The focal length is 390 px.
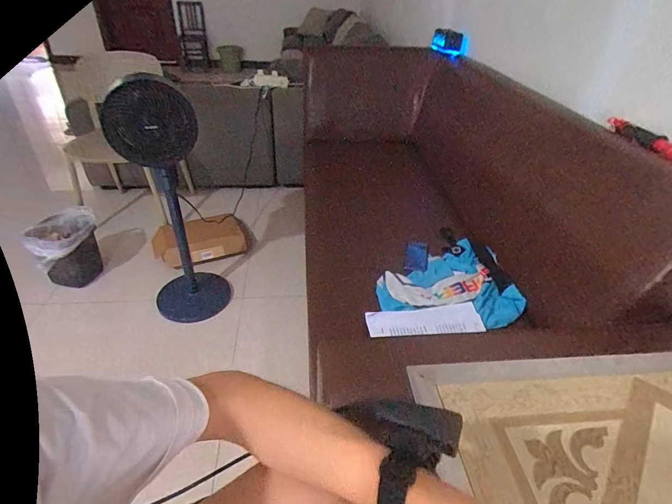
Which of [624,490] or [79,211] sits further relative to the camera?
[79,211]

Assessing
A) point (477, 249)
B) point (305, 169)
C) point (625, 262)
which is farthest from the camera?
point (305, 169)

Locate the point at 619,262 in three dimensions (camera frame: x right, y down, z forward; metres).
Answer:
(0.724, 0.027, 0.995)

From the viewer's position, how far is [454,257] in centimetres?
120.2

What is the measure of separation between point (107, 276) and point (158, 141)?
0.72 m

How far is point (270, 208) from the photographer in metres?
2.09

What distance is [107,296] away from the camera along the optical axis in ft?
5.12

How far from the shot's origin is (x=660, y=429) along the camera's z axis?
1.615ft

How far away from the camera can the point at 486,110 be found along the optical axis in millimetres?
1110

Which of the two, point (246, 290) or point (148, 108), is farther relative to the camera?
point (246, 290)

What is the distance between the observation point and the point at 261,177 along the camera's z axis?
218.4 cm

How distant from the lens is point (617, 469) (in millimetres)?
469

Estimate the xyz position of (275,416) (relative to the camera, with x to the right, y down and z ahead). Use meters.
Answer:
(-0.056, 0.152, 0.360)

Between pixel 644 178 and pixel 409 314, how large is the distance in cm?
64.7

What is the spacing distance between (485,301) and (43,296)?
5.441 ft

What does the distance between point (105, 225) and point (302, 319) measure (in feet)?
4.03

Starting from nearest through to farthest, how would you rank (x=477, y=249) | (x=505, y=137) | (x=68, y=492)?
(x=68, y=492) < (x=505, y=137) < (x=477, y=249)

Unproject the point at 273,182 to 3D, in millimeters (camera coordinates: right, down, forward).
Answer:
(-353, -396, 2210)

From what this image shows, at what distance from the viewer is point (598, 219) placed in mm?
1017

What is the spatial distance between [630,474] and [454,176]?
940 millimetres

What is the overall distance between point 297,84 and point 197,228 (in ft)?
2.79

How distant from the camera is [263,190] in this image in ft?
7.23
